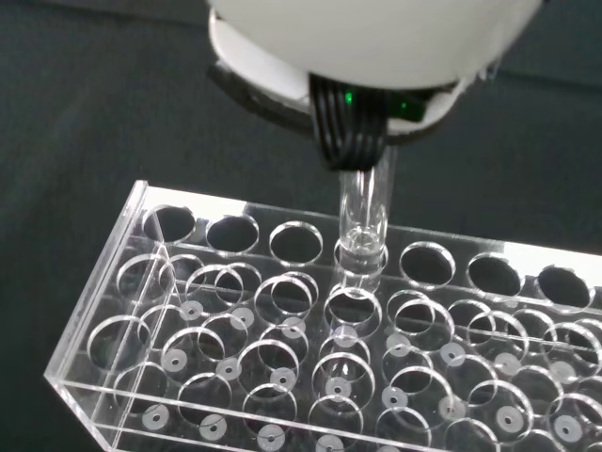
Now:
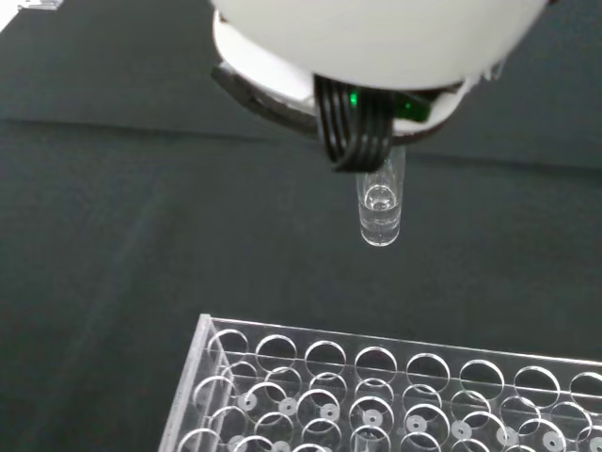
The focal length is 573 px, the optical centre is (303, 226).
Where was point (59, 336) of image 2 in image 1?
out of view
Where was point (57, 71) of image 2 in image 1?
out of view
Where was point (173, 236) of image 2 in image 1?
[115, 119]
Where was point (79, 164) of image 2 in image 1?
[9, 44]
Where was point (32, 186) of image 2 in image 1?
out of view
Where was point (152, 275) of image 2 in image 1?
[86, 159]
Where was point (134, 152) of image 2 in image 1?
[76, 32]
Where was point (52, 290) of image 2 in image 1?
out of view
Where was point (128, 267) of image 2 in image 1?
[56, 150]
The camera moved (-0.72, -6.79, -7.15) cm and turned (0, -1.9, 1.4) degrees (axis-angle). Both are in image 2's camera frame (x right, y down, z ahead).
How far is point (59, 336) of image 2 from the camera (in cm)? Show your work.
Match in image 1: out of view, so can't triangulate
Depth ≈ 37.0 cm
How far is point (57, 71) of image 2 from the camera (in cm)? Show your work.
Match in image 1: out of view, so can't triangulate
Depth ≈ 54.9 cm
